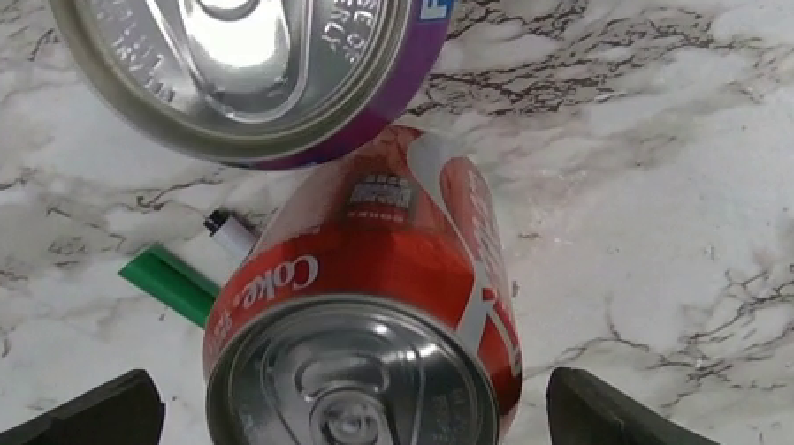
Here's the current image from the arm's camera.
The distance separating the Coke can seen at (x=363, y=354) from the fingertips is 1.2 in.
